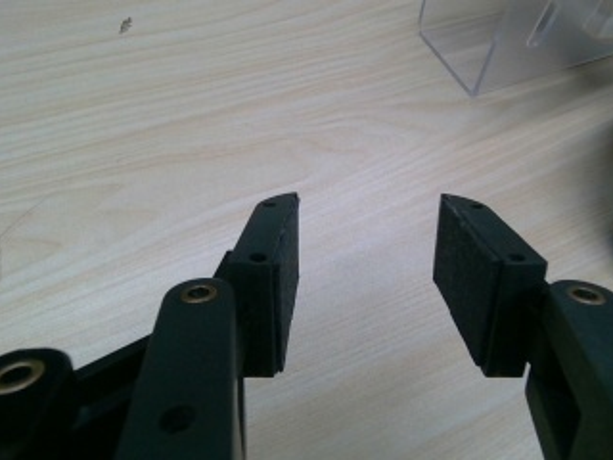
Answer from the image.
Q1. From the camera's viewpoint, is the spot at (x=119, y=133) closer in than the spot at (x=274, y=207)? Write 1 for yes and 0 for no.
A1. 0

Q2. Give me the depth of the spot at (x=104, y=202). (in inches) Round it.
A2. 8 in

Q3. Can you tell how far the spot at (x=345, y=148) is from the camera, in inches? Round it.
A3. 8 in

Q4. I want to know how far the spot at (x=244, y=137) is from the camera. (in inches) Round it.
A4. 9 in

Q5. Is the camera closer to the spot at (x=389, y=81) than to the spot at (x=225, y=309)? Write 1 for yes and 0 for no.
A5. 0

